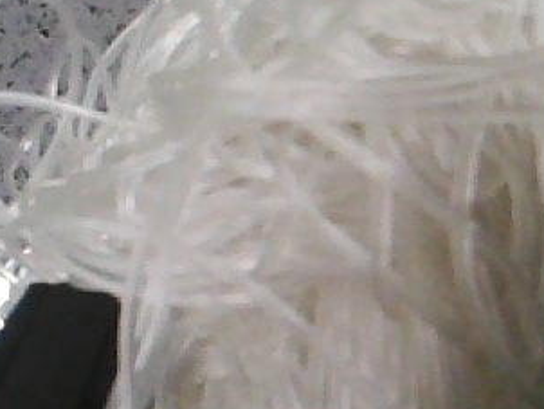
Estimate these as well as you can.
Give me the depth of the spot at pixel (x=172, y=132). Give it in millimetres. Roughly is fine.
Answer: 122 millimetres
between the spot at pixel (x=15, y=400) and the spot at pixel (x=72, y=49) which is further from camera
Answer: the spot at pixel (x=72, y=49)
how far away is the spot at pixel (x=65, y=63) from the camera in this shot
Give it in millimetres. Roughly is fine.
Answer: 229 millimetres
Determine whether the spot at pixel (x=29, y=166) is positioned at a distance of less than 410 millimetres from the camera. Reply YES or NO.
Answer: YES
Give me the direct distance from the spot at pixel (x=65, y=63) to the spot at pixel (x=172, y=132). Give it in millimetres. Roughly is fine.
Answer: 117 millimetres
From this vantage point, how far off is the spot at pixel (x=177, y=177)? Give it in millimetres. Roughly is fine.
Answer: 118 millimetres
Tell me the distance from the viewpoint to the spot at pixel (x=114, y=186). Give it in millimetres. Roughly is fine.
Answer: 129 millimetres
